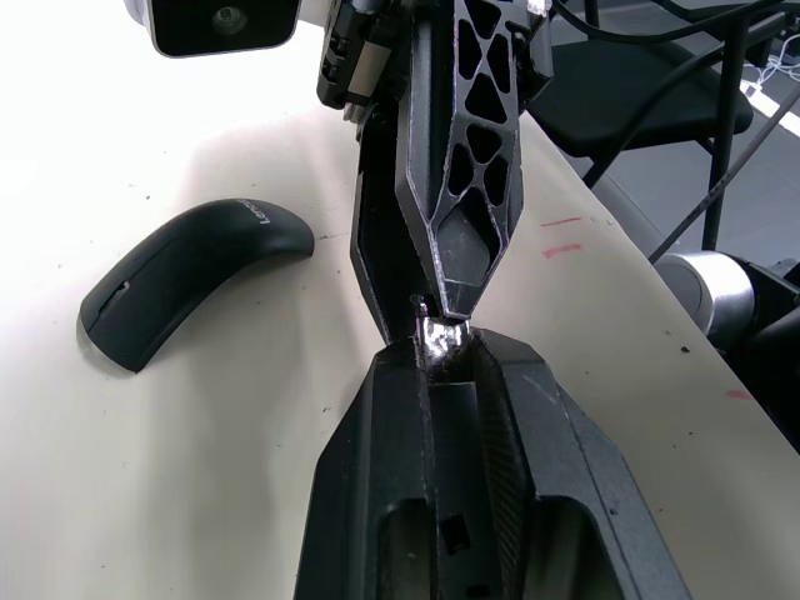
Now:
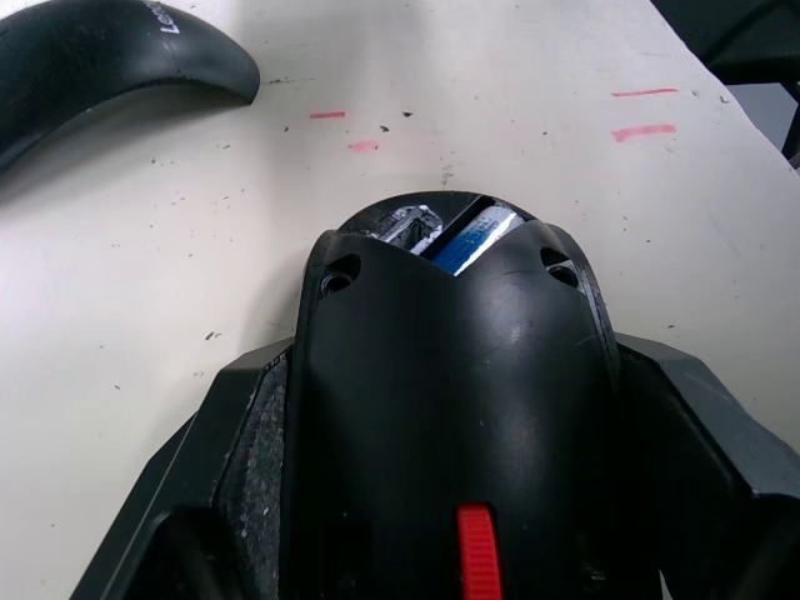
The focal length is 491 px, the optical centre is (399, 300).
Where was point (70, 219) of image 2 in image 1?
[217, 346]
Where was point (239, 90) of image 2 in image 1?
[304, 249]
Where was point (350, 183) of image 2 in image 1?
hidden
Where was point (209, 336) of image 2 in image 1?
[324, 410]
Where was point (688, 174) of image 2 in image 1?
[590, 277]
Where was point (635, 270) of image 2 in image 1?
[561, 343]
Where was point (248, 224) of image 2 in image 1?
[329, 339]
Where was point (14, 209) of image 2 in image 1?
[180, 343]
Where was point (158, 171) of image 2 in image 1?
[264, 309]
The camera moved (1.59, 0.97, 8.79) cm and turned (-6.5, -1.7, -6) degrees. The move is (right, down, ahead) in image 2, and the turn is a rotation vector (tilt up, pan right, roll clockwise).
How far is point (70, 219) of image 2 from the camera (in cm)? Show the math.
In image 1: (217, 346)
Lens distortion: small
With the camera's turn undone = (217, 346) rotated by (6.5, 1.7, 6) degrees = (233, 272)
Parallax in x = 233 - 70 = 163 px
Pixels from centre = 233 - 399 = -166 px
Depth = (focal length * move right - pixels from centre * move ahead) / parallax = (491 * 1.59 - (-166) * 8.79) / 163 = (780.69 - (-1459.14)) / 163 = 2239.83 / 163 = 13.7 cm
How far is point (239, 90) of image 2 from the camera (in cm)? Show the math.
In image 1: (304, 249)
Lens distortion: small
With the camera's turn undone = (304, 249) rotated by (6.5, 1.7, 6) degrees = (326, 183)
Parallax in y = 183 - 90 = 93 px
Pixels from centre = 183 - 300 = -117 px
Depth = (focal length * move down - pixels from centre * move ahead) / parallax = (491 * 0.97 - (-117) * 8.79) / 93 = (476.27 - (-1028.43)) / 93 = 1504.7 / 93 = 16.2 cm
